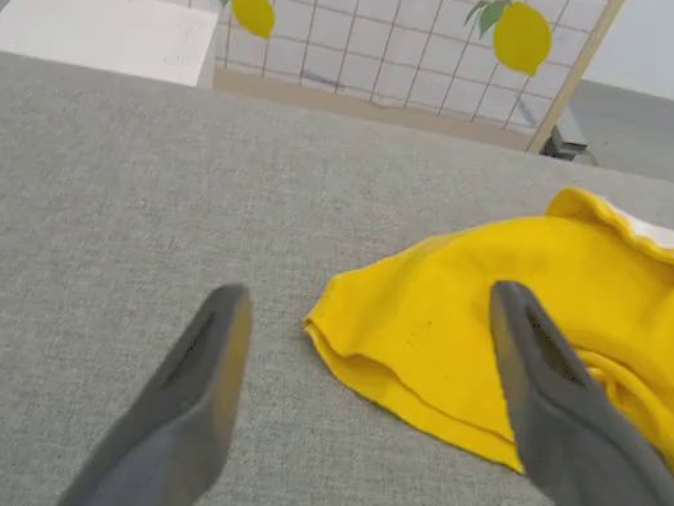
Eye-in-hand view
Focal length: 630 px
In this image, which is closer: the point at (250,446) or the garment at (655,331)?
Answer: I'd say the point at (250,446).
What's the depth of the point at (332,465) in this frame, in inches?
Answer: Close to 6.8 in.
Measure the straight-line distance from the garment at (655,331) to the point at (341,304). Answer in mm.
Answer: About 103 mm, straight-line.
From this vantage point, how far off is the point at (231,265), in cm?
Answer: It's 21.8 cm away.
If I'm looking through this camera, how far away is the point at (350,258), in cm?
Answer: About 23.3 cm from the camera.
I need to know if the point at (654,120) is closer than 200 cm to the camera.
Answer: Yes
